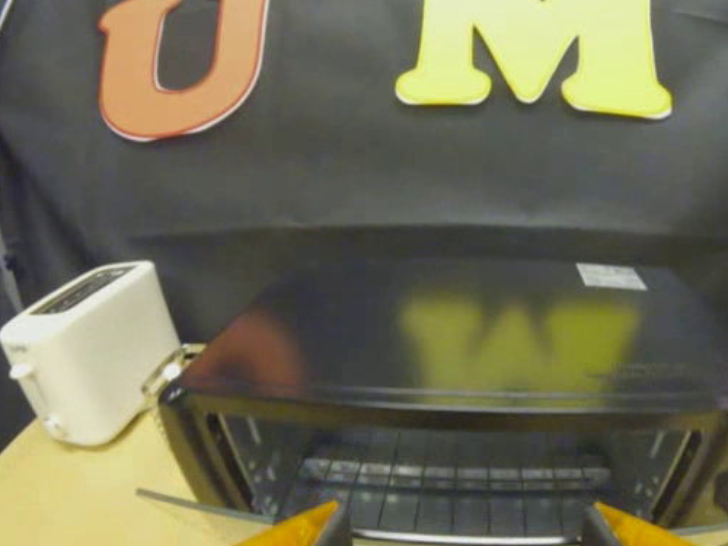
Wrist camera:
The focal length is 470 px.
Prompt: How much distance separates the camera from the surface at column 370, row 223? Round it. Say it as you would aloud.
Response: Fifty-seven centimetres

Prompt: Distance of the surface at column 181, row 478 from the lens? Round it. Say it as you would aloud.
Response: Thirty-nine centimetres

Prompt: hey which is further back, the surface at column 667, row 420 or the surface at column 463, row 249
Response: The surface at column 463, row 249

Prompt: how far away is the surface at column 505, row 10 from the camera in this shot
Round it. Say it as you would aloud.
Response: Forty-nine centimetres

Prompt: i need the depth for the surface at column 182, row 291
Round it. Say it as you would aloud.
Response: Sixty-four centimetres

